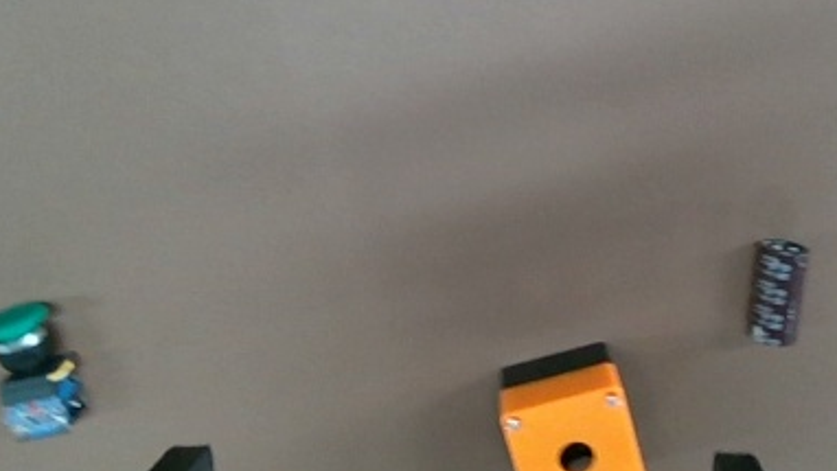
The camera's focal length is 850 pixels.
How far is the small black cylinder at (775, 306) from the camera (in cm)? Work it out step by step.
Physical size ≈ 6.6 cm
Edges: (771, 345), (783, 240)
Apparent size = sqrt((783 - 771)^2 + (345 - 240)^2) = 106 px
Distance from the camera = focal length * physical size / apparent size = 850 * 6.6 / 106 = 52.9 cm
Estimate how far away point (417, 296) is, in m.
0.537
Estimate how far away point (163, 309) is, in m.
0.531
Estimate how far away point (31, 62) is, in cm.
49.3
